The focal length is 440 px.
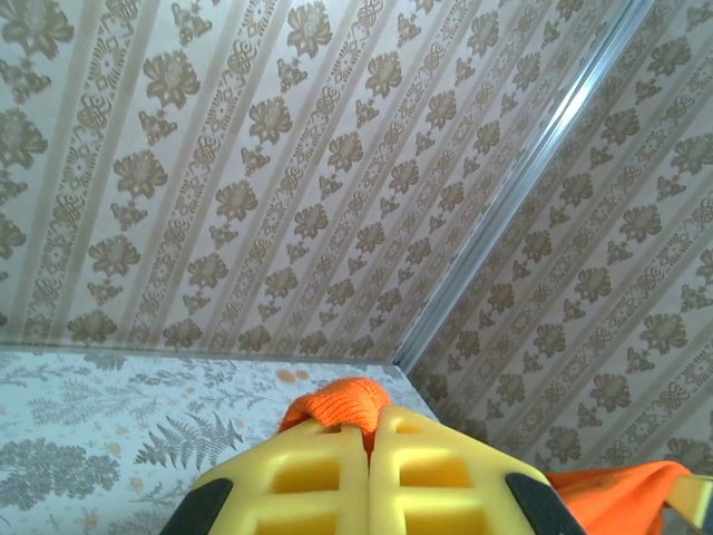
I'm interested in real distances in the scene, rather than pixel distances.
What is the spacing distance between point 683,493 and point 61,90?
718 mm

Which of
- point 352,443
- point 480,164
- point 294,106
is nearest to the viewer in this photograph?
point 352,443

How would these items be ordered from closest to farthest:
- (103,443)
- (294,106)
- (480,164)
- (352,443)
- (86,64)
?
(352,443), (86,64), (103,443), (294,106), (480,164)

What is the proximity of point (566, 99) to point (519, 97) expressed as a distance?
0.410ft

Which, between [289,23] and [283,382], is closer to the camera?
[289,23]

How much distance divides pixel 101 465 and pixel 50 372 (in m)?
0.168

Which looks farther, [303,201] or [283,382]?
[283,382]

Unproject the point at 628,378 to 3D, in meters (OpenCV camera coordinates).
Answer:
(0.460, 0.188, 0.735)

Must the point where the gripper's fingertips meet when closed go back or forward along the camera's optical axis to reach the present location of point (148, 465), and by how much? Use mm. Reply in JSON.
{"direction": "forward", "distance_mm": 464}

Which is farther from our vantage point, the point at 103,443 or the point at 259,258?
the point at 259,258

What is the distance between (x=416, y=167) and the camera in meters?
0.811

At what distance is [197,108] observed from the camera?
1.899 feet

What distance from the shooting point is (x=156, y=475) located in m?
0.552

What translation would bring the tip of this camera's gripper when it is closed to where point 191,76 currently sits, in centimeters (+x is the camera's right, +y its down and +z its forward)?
(-21.9, -28.1, 46.0)

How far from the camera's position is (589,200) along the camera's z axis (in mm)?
837

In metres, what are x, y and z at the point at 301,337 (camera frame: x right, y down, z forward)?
(-0.125, 0.145, 0.918)

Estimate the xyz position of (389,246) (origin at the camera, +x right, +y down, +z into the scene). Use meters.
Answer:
(0.060, -0.044, 0.895)

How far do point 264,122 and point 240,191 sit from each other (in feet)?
0.369

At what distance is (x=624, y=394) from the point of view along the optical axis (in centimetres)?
73.6

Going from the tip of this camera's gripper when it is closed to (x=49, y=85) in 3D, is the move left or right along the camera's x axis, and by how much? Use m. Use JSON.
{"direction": "left", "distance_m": 0.357}

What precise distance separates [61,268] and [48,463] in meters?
0.258

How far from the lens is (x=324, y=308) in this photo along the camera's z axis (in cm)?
90.5

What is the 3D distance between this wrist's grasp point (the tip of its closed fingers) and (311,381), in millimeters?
803

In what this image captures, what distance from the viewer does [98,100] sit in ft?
1.708

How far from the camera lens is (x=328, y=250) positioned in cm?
82.4

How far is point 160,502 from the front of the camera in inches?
20.72

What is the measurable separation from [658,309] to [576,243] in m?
0.188
